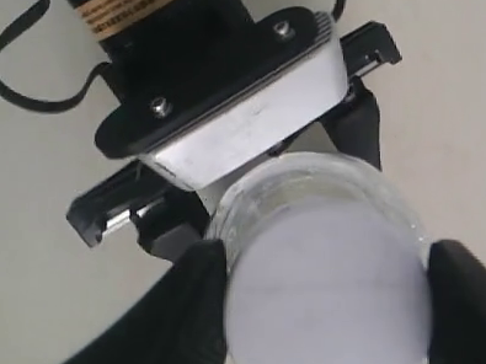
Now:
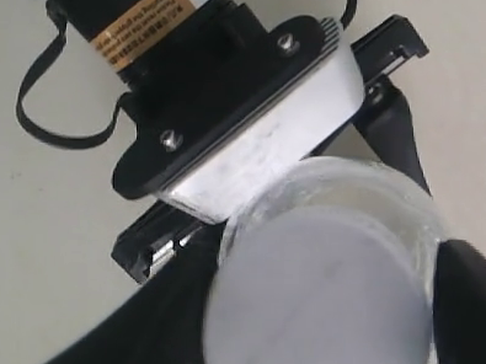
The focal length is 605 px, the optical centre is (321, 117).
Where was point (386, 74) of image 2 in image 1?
[359, 76]
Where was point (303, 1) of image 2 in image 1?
out of view
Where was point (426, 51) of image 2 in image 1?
[399, 58]
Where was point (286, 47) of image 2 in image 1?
[281, 33]
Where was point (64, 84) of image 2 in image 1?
[32, 51]
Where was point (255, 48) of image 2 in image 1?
[249, 31]
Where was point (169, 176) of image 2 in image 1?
[155, 140]
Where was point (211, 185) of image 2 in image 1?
[195, 153]
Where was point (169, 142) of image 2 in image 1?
[159, 108]
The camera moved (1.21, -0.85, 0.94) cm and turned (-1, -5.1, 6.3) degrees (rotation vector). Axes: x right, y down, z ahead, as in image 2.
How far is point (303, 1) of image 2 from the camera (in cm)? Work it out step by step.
Same point in image 1: out of view, so can't triangulate
Depth by eye ≈ 35.7 cm
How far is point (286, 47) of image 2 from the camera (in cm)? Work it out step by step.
Same point in image 1: (281, 33)
Lens distortion: small
Corrected for the turn = (281, 33) rotated by (1, 5.1, -6.3) degrees = (325, 24)
Disparity in x = 325 − 286 = 39 px
Pixels from centre = 325 − 321 = 4 px
Depth = (focal length × move right − pixels from centre × move ahead) ÷ disparity = (605 × 1.21 − 4 × 0.94) ÷ 39 = (732.05 − 3.76) ÷ 39 = 728.29 ÷ 39 = 18.7 cm
